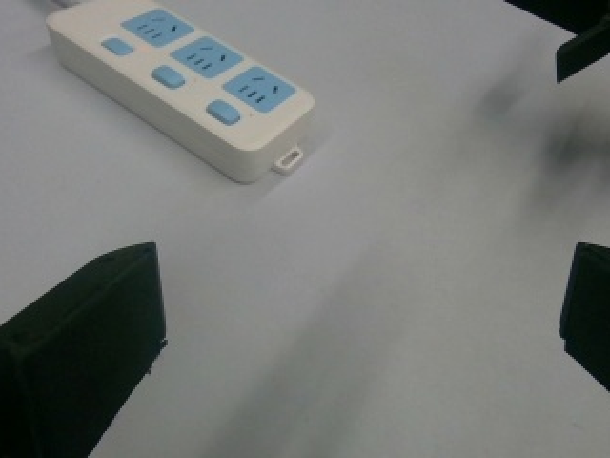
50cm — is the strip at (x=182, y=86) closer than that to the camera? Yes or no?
Yes
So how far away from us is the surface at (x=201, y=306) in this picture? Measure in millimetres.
Roughly 198mm
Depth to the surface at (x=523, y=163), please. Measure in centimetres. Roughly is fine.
Roughly 30cm
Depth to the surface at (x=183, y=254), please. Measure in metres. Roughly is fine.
Roughly 0.21m
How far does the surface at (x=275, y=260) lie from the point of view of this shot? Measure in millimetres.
Roughly 219mm
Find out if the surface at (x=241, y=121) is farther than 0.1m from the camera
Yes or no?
Yes
